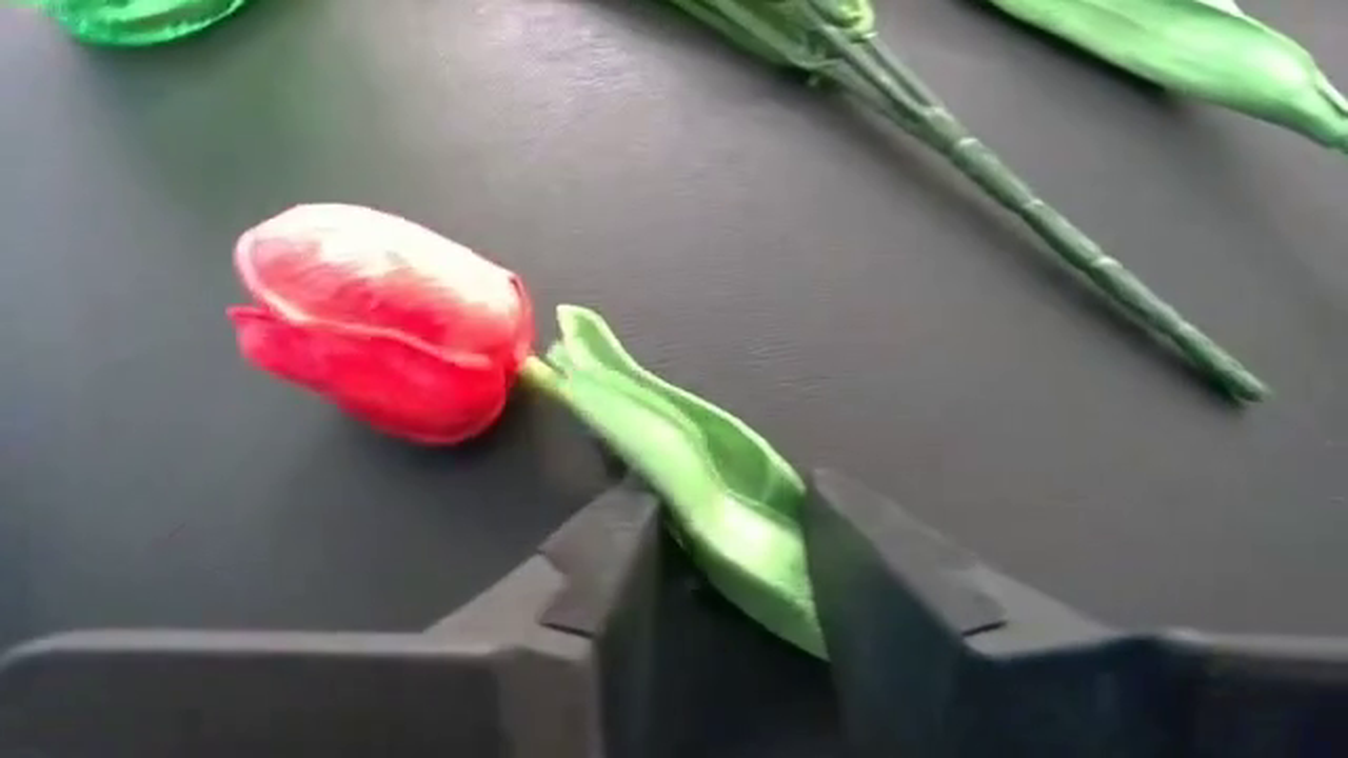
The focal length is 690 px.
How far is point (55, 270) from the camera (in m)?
0.138
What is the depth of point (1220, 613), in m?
0.110
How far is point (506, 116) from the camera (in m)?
0.154
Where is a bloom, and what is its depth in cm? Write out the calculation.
Location: (382, 316)
Edges: (237, 246), (514, 385)
Size in the image = √((514 - 237)² + (385 - 246)²) = 310 px
True size ≈ 4.5 cm
Distance from the camera = focal length · true size / size in the image = 690 · 4.5 / 310 = 10.0 cm
